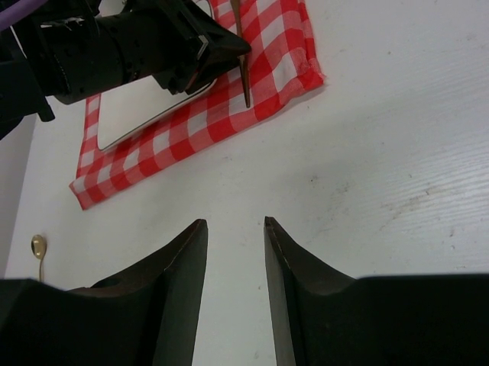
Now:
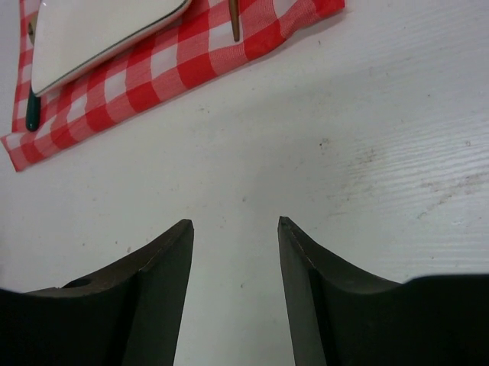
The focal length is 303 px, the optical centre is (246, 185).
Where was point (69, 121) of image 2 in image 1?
[125, 169]
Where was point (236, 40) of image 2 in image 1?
[248, 107]
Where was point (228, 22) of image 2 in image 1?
[242, 94]
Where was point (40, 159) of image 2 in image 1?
[102, 199]
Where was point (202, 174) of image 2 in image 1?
[227, 205]
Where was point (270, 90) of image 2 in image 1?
[275, 142]
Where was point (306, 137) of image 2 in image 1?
[301, 175]
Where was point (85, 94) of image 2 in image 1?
[137, 149]
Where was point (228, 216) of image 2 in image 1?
[247, 236]
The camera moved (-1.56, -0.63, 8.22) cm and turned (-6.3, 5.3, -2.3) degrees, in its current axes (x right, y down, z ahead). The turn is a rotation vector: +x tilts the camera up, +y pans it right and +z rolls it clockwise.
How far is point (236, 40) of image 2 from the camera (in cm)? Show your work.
Match in image 1: (248, 107)
Lens distortion: small
With the camera's turn undone = (248, 107) rotated by (6.3, -5.3, 2.3) degrees = (223, 70)
Parallax in y = 70 - 40 = 30 px
Pixels from centre = 70 - 185 = -115 px
Depth = (focal length * move down - pixels from centre * move ahead) / parallax = (303 * (-0.63) - (-115) * 8.22) / 30 = (-190.89 - (-945.3)) / 30 = 754.41 / 30 = 25.1 cm
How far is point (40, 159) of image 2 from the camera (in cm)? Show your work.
Match in image 1: (102, 199)
Lens distortion: small
With the camera's turn undone = (102, 199) rotated by (6.3, -5.3, 2.3) degrees = (66, 159)
Parallax in x = 66 - 40 = 26 px
Pixels from centre = 66 - 246 = -180 px
Depth = (focal length * move right - pixels from centre * move ahead) / parallax = (303 * (-1.56) - (-180) * 8.22) / 26 = (-472.68 - (-1479.6)) / 26 = 1006.92 / 26 = 38.7 cm
